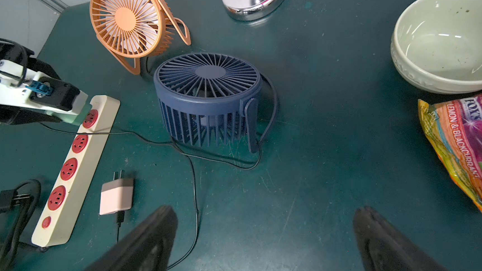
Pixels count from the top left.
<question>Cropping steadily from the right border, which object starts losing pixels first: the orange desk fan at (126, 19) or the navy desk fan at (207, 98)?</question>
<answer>The navy desk fan.</answer>
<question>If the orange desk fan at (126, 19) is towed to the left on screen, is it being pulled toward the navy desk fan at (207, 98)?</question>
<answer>No.</answer>
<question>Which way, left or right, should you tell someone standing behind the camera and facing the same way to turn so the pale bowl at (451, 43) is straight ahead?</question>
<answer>Right.</answer>
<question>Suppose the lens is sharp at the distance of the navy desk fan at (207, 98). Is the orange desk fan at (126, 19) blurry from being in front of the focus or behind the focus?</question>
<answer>Behind the focus.</answer>
